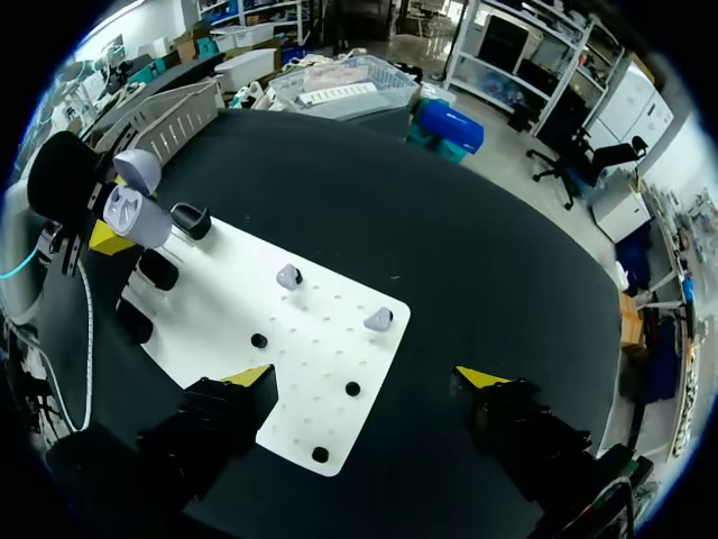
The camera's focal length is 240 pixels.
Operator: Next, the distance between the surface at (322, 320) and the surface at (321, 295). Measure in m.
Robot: 0.021 meters
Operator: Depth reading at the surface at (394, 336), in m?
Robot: 0.185 meters
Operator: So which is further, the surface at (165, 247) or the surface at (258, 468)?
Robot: The surface at (165, 247)
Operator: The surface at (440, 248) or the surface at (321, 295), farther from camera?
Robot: The surface at (440, 248)
